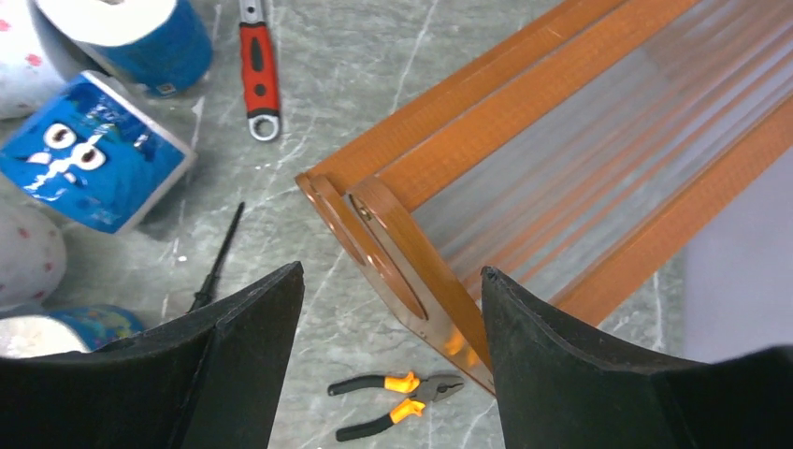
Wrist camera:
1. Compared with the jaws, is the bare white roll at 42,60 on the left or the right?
My answer: left.
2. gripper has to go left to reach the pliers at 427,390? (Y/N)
N
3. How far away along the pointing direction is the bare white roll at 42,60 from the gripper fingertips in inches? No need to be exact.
Roughly 9 inches ahead of the tips.
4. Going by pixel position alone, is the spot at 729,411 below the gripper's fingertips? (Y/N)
Y.
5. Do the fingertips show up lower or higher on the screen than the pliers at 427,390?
In the picture, the fingertips appear higher than the pliers at 427,390.
